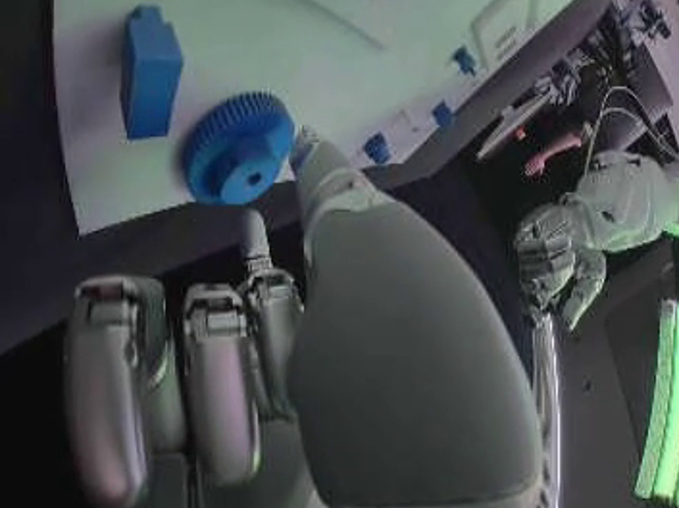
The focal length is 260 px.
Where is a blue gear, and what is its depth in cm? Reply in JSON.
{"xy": [237, 147], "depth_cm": 11.0}
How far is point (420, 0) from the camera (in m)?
0.098
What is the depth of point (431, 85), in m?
0.207
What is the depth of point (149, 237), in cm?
15.2
